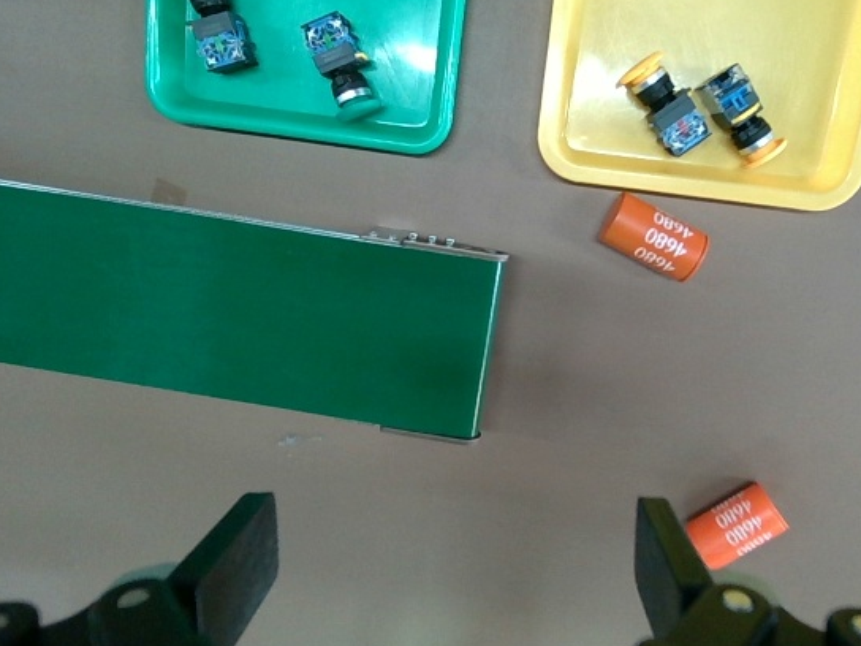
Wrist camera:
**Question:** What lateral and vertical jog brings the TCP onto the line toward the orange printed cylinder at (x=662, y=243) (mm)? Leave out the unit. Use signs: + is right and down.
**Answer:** +145, -58

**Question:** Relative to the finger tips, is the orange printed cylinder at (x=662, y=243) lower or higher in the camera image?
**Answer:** higher

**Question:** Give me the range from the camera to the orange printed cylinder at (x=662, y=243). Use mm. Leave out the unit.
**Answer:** 502

